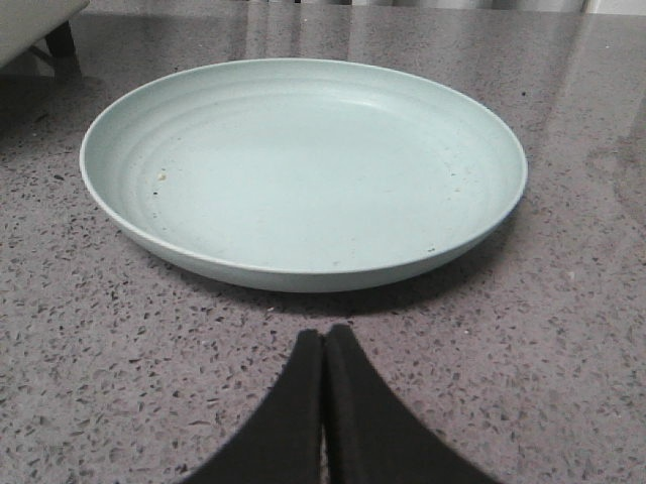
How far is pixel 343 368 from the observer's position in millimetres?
92

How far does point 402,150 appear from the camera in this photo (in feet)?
0.92

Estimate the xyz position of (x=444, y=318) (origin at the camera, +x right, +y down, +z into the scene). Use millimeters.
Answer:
(45, 33, 188)

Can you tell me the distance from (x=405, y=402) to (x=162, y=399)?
76 mm

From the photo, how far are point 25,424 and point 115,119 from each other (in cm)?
15.6

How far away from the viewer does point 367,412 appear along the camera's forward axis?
0.08 meters

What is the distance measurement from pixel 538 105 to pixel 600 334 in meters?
0.22

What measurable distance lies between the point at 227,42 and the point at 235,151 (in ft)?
0.67

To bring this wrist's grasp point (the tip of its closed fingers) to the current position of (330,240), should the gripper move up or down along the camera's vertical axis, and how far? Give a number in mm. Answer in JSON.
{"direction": "up", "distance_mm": 28}

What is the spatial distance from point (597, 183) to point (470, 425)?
0.592 feet

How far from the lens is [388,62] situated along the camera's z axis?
416mm

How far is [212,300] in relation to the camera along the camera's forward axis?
18.9cm

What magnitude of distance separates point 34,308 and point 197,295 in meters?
0.06

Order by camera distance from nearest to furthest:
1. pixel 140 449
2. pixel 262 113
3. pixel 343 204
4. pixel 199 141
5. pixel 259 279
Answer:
pixel 140 449 < pixel 259 279 < pixel 343 204 < pixel 199 141 < pixel 262 113

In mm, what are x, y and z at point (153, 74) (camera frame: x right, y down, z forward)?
(-128, -117, 368)

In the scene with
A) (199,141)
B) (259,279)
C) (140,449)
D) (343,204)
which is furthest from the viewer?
(199,141)

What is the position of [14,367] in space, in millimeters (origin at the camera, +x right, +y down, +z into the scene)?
(-101, 44, 162)

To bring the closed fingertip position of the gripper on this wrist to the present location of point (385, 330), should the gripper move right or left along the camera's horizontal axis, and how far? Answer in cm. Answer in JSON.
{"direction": "right", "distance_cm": 2.1}

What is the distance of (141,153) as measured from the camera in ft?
0.85

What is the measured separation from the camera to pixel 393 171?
264mm

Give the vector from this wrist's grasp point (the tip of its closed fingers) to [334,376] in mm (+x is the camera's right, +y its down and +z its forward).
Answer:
(1, -5, -28)

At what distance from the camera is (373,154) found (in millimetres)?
277

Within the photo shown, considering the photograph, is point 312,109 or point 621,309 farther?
point 312,109

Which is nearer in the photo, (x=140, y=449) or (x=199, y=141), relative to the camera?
(x=140, y=449)

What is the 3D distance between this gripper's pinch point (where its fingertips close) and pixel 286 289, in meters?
0.06

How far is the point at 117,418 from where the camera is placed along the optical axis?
14.9 centimetres

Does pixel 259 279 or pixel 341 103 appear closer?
pixel 259 279
